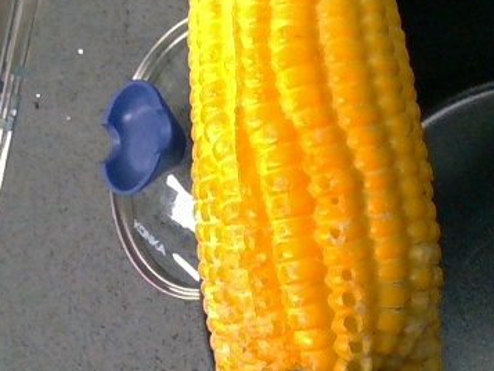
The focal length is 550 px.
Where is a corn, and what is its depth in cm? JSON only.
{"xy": [318, 233], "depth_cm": 9.2}
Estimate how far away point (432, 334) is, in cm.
10.3
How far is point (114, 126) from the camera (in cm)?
29.6
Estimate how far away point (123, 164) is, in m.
0.291
